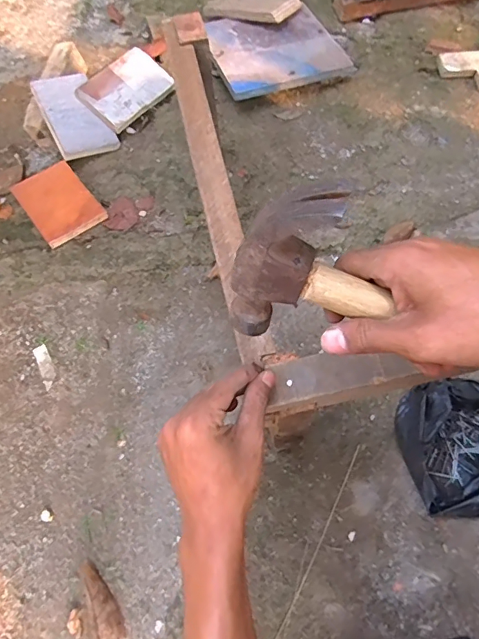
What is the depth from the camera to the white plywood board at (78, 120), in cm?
88.0
